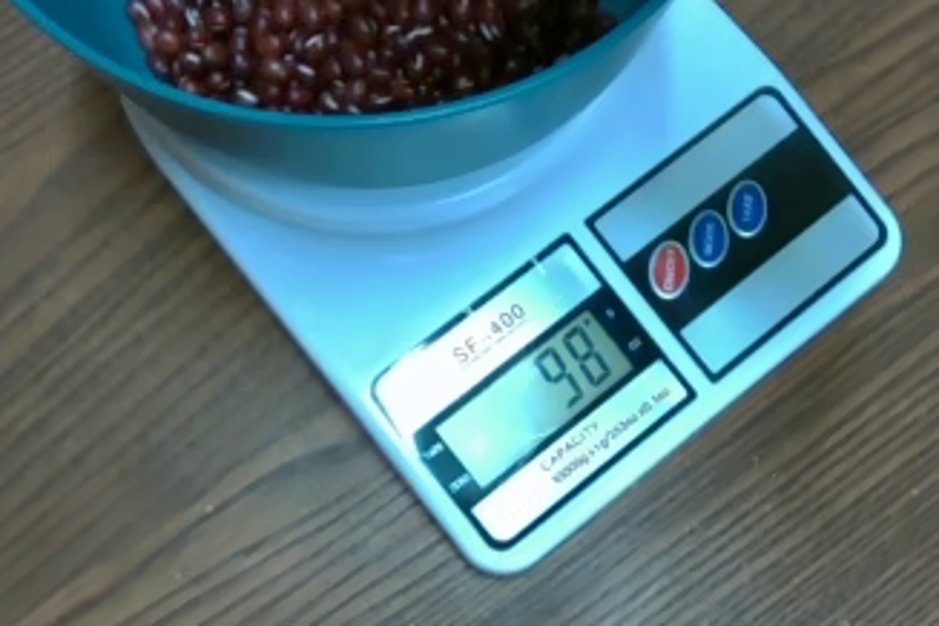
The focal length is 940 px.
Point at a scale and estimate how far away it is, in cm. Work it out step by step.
Pixel: (547, 305)
Endpoints: (304, 352), (731, 17)
Span in pixels = √((731 - 304)² + (352 - 17)²) = 543 px
Real span ≈ 15.2 cm
Distance from the camera = focal length × real span / span in pixels = 940 × 15.2 / 543 = 26.3 cm
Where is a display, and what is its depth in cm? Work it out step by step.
Pixel: (578, 363)
Endpoints: (459, 457), (609, 338)
Span in pixels = √((609 - 459)² + (457 - 338)²) = 191 px
Real span ≈ 5.1 cm
Distance from the camera = focal length × real span / span in pixels = 940 × 5.1 / 191 = 25.1 cm
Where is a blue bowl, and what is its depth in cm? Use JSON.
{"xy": [363, 147], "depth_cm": 18.2}
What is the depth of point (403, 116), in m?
0.17
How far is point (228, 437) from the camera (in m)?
0.26
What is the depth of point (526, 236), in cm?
24.8
